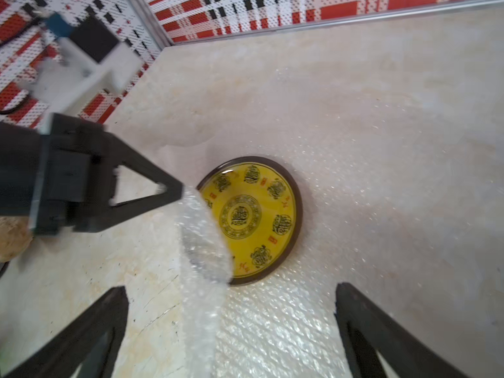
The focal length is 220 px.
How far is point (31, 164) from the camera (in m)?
0.137
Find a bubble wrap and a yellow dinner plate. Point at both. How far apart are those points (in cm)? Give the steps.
Bubble wrap: pixel (271, 328), depth: about 20.8 cm
Yellow dinner plate: pixel (254, 221), depth: about 26.3 cm
Difference across the image: about 8.7 cm
Depth difference = 26.3 - 20.8 = 5.5 cm
Straight-line distance = sqrt(difference across the image^2 + depth difference^2) = sqrt(8.7^2 + 5.5^2) = 10.3 cm
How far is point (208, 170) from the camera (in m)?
0.351
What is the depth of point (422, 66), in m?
0.284
